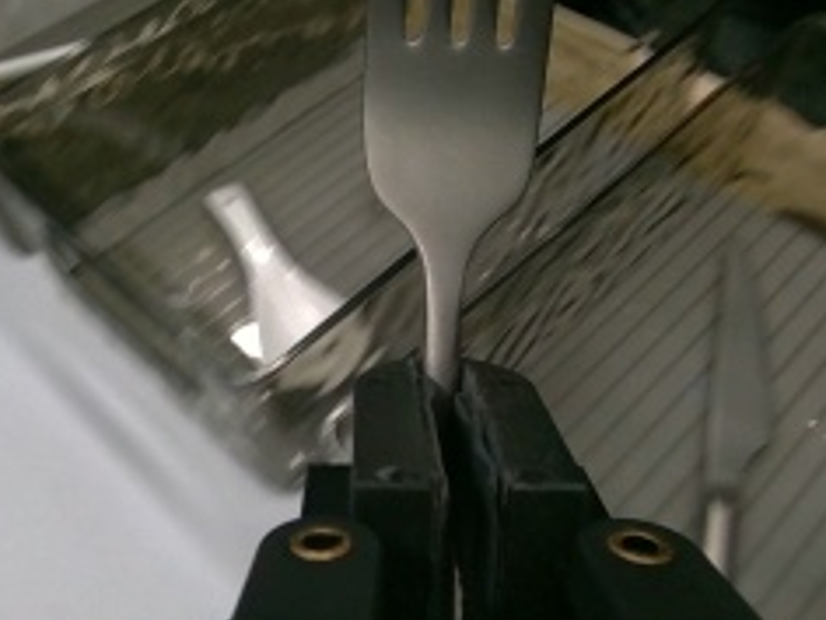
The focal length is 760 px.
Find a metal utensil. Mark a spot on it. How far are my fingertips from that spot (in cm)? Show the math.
Where the fingertips would meet: at (419, 409), depth: about 11.2 cm
Metal utensil: at (740, 415), depth: about 27.4 cm
Ahead = object depth - fingertip depth = 27.4 - 11.2 = 16.2 cm
Right of the fingertips: about 12.9 cm
Down from the fingertips: about 1.2 cm
Total distance = sqrt(ahead^2 + right^2 + down^2) = sqrt(16.2^2 + 12.9^2 + 1.2^2) = 20.7 cm
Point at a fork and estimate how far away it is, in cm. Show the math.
Location: (449, 89)
Opposite edges: (368, 162), (529, 169)
Size in pixels = sqrt((529 - 368)^2 + (169 - 162)^2) = 161 px
Real size: about 1.8 cm
Distance = focal length * real size / size in pixels = 760 * 1.8 / 161 = 8.5 cm
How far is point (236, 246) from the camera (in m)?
0.333
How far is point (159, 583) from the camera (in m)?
0.254
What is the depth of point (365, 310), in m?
0.224
